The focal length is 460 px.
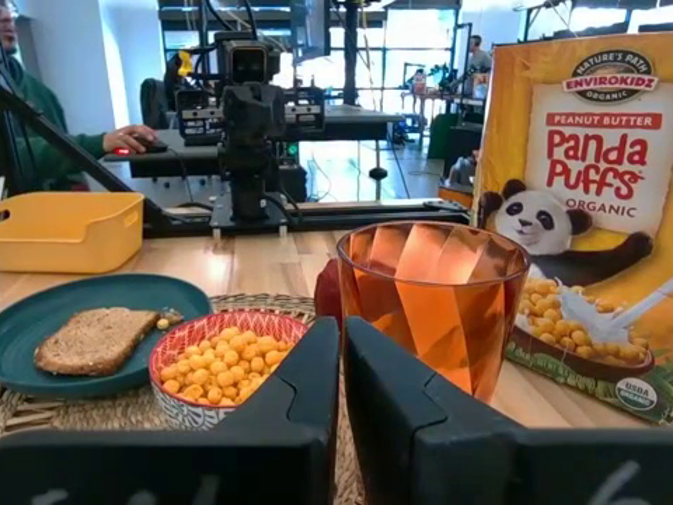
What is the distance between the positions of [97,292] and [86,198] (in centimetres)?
25.8

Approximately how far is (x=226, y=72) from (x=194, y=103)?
0.206 ft

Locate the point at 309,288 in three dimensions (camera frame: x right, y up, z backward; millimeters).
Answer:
(-35, -44, -555)

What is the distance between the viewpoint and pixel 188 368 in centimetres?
30.0

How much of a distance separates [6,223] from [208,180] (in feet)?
2.004

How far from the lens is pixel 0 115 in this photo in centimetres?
61.2

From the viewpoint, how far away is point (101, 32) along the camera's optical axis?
4.546 metres

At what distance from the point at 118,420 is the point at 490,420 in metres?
0.336

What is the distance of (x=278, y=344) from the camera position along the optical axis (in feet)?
1.110

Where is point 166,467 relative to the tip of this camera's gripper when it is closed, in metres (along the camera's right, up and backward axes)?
(-0.015, 0.003, 0.076)

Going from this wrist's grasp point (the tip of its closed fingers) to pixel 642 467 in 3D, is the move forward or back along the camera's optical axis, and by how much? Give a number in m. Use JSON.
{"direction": "back", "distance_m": 0.072}

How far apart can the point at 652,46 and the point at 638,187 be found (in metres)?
0.089

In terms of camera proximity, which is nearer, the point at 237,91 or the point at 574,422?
the point at 574,422

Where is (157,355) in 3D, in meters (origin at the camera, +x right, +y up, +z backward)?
(-0.125, -0.072, -0.306)

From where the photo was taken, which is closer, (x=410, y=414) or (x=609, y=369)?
(x=410, y=414)

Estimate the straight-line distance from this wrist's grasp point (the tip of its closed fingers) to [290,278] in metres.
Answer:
0.476

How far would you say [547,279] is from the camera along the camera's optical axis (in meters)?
0.384

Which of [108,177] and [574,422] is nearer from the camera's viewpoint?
[574,422]

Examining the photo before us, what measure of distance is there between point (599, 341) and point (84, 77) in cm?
553.8

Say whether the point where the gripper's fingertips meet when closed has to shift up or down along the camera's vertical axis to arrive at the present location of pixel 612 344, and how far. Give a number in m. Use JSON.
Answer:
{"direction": "down", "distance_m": 0.050}

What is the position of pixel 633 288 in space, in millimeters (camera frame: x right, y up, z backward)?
(214, -26, -344)

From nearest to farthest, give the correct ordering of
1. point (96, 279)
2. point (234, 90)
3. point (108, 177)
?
point (96, 279) → point (234, 90) → point (108, 177)

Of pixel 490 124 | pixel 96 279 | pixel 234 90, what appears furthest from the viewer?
pixel 234 90

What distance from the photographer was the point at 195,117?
57.1 centimetres

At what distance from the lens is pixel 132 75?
482.2cm

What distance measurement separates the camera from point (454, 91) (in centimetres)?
512.4

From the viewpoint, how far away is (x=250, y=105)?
520 millimetres
